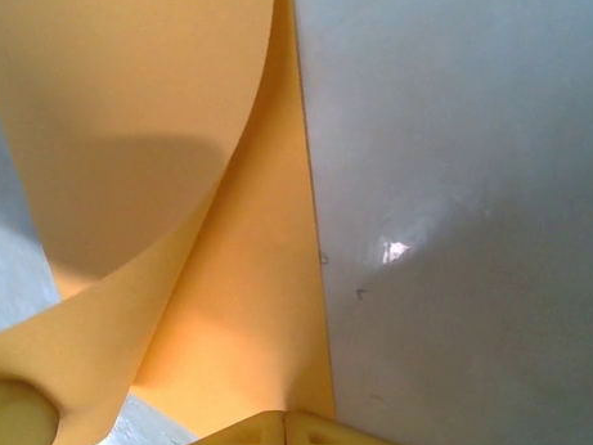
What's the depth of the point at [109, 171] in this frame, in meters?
0.101 meters or so.
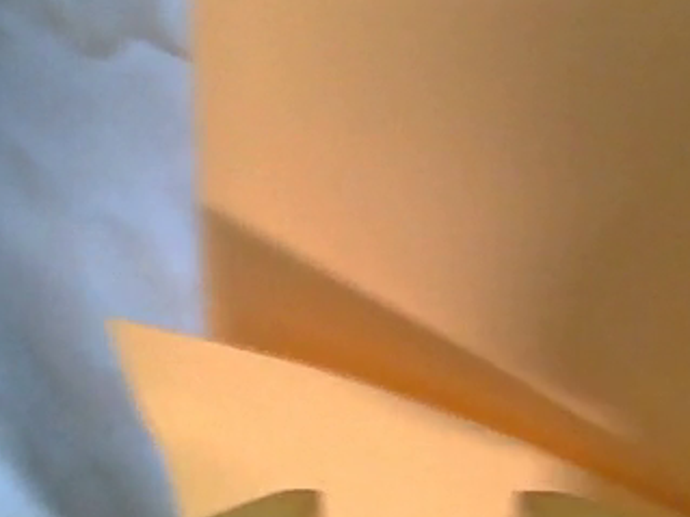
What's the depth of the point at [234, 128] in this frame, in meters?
0.127 meters or so.
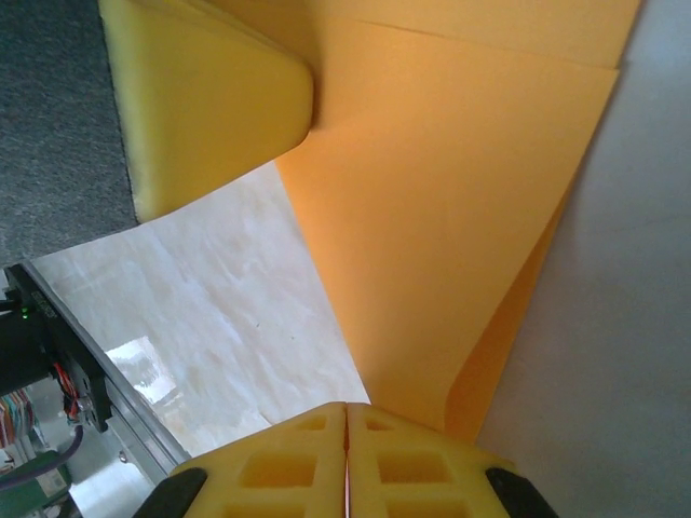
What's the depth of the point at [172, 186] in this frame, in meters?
0.071 meters or so.
